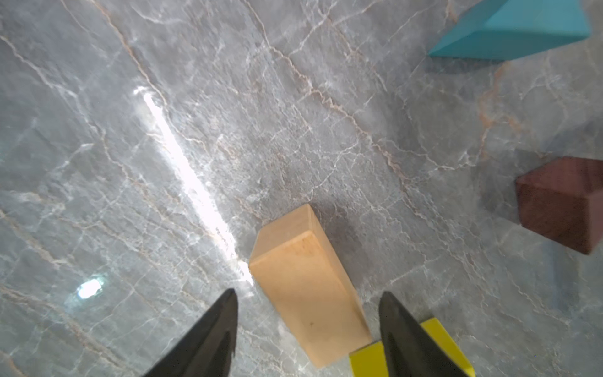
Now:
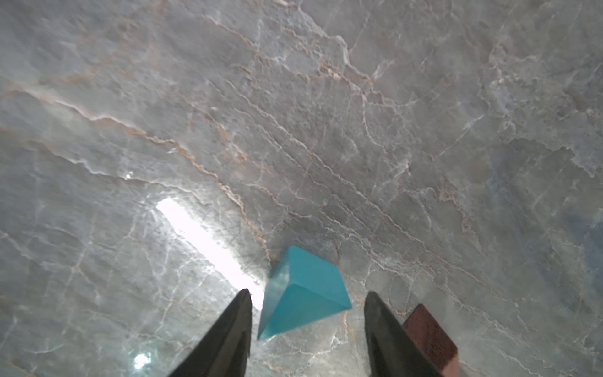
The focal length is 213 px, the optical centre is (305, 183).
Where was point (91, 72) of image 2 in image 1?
out of view
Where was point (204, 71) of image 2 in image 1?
out of view
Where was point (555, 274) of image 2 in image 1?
out of view
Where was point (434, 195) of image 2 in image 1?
out of view
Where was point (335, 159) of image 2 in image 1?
out of view
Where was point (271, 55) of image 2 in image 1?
out of view
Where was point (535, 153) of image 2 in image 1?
out of view
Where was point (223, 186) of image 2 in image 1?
out of view
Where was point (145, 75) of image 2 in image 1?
out of view
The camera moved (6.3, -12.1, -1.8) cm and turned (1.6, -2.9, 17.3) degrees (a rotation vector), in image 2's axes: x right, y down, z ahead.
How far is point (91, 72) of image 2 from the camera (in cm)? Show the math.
In image 1: out of view, so can't triangulate
Depth ≈ 9.2 cm
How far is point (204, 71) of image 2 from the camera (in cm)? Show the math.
In image 1: out of view, so can't triangulate
Depth ≈ 9.6 cm
